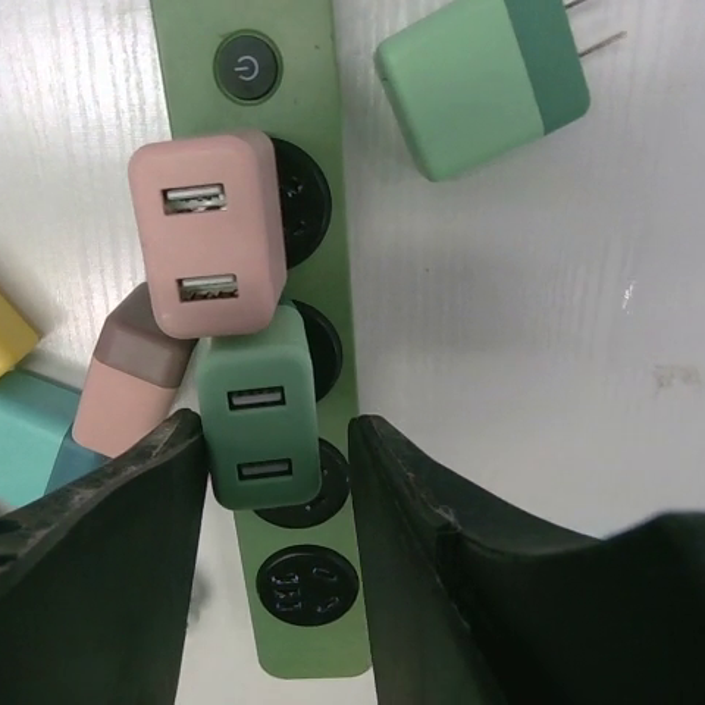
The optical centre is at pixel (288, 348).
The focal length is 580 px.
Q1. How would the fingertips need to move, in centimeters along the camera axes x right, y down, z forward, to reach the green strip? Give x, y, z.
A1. (0.9, -8.1, 0.1)

